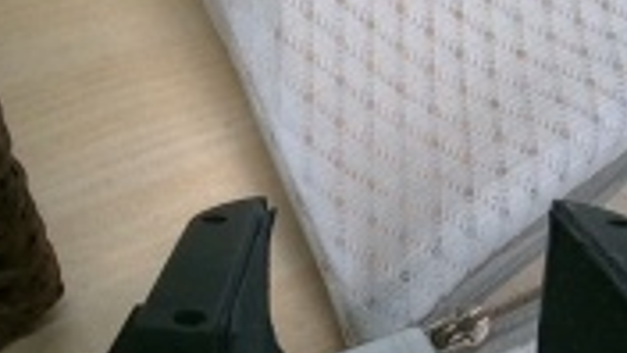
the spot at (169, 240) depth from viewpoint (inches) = 5.7
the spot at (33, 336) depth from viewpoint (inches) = 5.2
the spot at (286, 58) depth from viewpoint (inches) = 6.1
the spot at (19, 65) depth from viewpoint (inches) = 6.2
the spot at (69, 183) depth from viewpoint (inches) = 5.8
